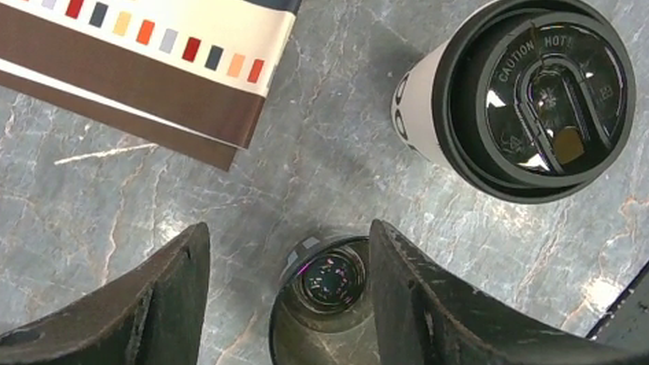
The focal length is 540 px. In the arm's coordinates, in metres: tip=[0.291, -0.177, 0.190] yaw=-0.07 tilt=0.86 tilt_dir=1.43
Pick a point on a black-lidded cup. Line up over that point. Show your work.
Black-lidded cup: at (520, 103)
Spot straight below the gripper: (267, 189)
Error right in the picture ≈ 0.096 m
Error up in the picture ≈ 0.042 m
Picture right, in the arm's axes = (cos(yaw), sin(yaw)) = (cos(-0.07), sin(-0.07)) = (0.998, -0.070)
Picture up, in the arm's axes = (-sin(yaw), cos(yaw)) = (0.070, 0.998)
Move = error right × picture right + error up × picture up = 0.096 × (0.998, -0.070) + 0.042 × (0.070, 0.998) = (0.099, 0.035) m
New position = tip + move = (0.291, -0.177) + (0.099, 0.035) = (0.390, -0.142) m
Length of the move = √(0.099² + 0.035²) = 0.105 m
Already lined up (within 0.02 m)? 0.105 ≥ 0.02, so no
